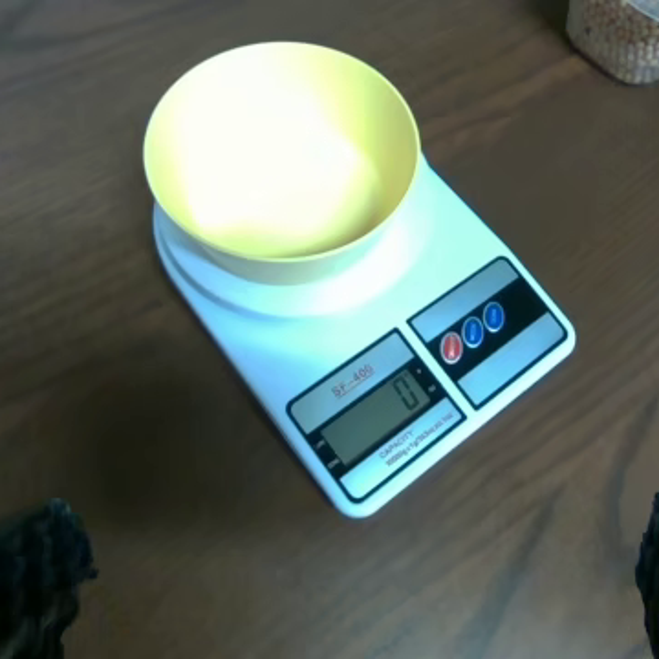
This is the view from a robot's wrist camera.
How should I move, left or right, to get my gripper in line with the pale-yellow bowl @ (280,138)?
That's left.
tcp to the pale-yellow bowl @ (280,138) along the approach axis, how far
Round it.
That'd be 25 cm.
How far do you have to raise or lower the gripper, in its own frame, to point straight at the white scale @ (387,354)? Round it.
It's 6 cm down.
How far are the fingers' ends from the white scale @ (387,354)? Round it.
19 cm in a straight line.
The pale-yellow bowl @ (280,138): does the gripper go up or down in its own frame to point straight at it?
You'd move up.
